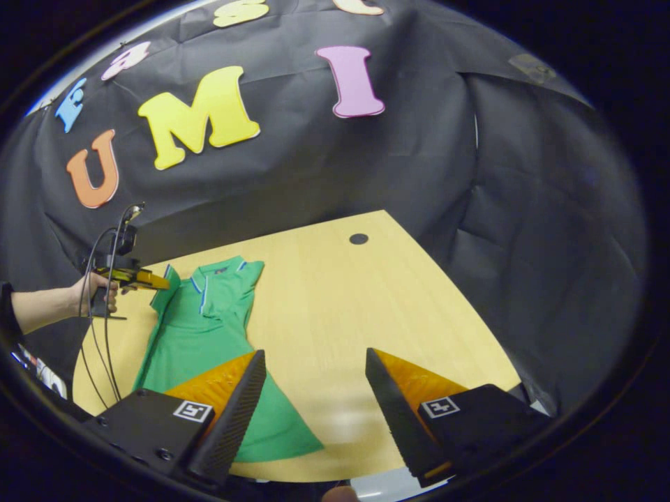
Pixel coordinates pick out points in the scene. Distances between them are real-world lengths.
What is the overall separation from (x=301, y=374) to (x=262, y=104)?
709 mm

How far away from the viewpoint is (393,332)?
0.352 m

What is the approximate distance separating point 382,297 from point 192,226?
0.633m

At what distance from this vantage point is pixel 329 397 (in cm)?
26.4

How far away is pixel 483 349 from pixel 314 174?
2.081 feet

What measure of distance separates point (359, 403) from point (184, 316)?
1.429ft

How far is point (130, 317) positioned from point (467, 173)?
123.3 centimetres

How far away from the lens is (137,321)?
40.8 centimetres

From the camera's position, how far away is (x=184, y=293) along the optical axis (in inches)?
19.70

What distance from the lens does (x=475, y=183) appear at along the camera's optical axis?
67.0cm

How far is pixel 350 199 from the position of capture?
69.5 cm

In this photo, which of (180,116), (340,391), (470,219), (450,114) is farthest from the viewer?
(470,219)

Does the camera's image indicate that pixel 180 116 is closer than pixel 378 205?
Yes

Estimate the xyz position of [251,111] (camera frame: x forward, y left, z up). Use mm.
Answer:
(467, 212, 434)

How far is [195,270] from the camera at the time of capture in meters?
0.603

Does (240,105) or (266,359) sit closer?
(266,359)

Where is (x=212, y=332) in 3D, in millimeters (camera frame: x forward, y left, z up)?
(385, 250, -192)

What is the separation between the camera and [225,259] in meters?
0.638

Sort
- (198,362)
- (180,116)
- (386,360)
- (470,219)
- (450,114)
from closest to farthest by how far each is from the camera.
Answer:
(386,360), (198,362), (180,116), (450,114), (470,219)

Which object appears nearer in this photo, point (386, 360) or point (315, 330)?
point (386, 360)

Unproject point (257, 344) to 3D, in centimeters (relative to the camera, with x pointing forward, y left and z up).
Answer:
(36.0, 13.9, -19.6)

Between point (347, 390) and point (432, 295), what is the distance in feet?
0.837

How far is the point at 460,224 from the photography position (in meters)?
0.808
